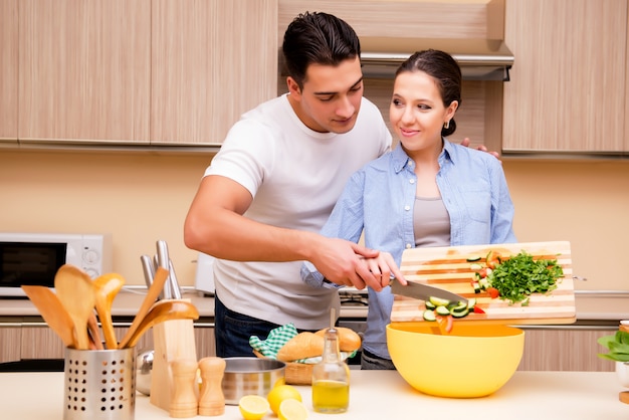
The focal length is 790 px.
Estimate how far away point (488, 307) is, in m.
1.61
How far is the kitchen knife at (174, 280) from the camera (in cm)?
150.5
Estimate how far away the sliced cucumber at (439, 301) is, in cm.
158.2
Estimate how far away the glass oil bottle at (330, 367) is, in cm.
138.7
